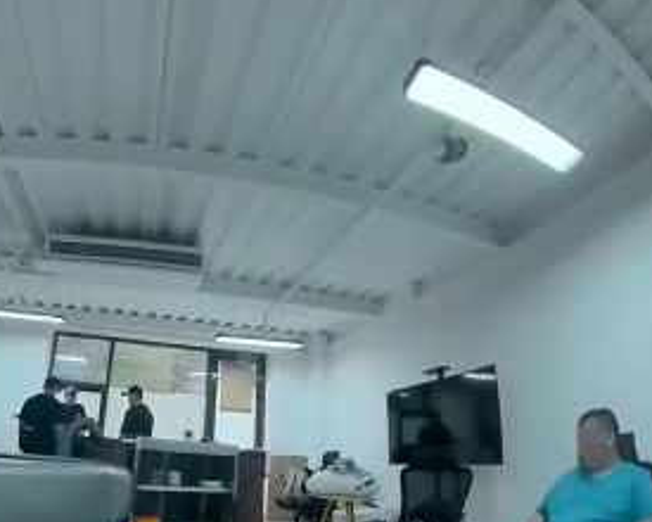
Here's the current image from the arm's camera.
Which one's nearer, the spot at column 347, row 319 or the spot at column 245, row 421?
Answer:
the spot at column 245, row 421
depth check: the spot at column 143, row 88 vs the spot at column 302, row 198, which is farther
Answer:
the spot at column 302, row 198
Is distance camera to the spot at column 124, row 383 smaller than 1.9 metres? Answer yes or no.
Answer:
no
